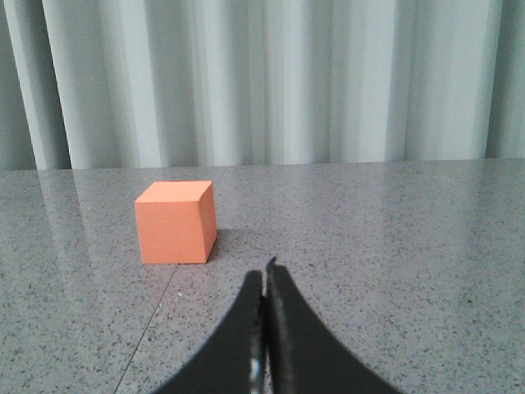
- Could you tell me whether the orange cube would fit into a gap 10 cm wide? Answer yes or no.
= yes
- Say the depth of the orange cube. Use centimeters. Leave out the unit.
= 36.2
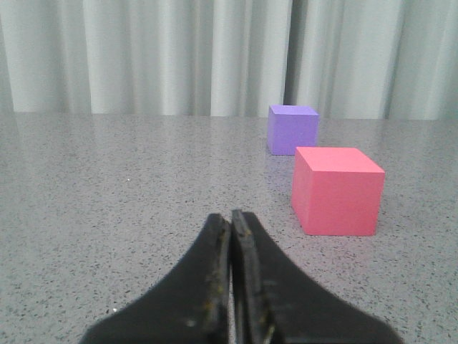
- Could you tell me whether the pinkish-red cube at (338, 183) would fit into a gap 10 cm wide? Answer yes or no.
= yes
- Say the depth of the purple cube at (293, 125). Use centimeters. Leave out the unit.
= 48.3
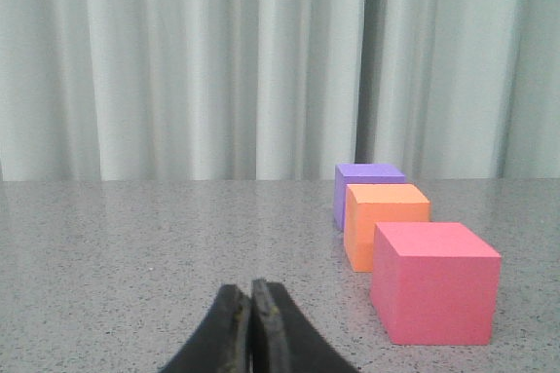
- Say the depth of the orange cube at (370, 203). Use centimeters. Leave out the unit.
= 38.7
